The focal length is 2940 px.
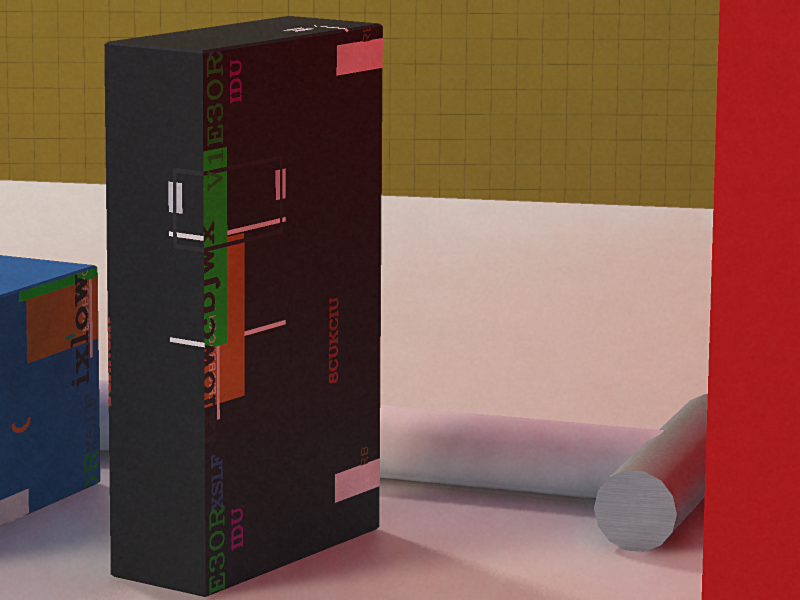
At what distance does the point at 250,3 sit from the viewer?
3721 mm

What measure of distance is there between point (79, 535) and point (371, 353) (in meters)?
0.11

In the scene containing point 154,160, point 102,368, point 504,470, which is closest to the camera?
point 154,160

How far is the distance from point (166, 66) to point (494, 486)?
216 millimetres

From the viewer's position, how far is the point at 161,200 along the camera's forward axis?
0.87 metres

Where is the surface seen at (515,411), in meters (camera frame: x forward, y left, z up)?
(1.114, -0.044, -0.042)

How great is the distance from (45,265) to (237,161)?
14.4cm

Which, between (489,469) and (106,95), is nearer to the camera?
(106,95)

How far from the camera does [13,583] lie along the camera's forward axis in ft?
2.94

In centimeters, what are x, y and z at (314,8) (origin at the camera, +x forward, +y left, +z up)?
(372.6, 10.8, 36.9)

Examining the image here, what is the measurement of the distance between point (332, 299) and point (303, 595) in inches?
3.74

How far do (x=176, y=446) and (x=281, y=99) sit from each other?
0.356ft

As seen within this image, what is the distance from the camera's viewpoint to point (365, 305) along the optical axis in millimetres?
934

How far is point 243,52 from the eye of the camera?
865 mm

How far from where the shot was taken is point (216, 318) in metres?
0.87

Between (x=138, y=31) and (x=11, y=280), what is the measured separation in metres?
2.79

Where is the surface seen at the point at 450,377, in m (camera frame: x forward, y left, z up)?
(1.169, -0.020, -0.031)

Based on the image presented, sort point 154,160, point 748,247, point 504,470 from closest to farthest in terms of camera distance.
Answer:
point 748,247
point 154,160
point 504,470

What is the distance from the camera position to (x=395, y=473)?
1006 millimetres

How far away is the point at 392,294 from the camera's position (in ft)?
4.36

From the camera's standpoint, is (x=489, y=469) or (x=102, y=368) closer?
(x=489, y=469)

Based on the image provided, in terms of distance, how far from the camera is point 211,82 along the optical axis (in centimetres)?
85.4
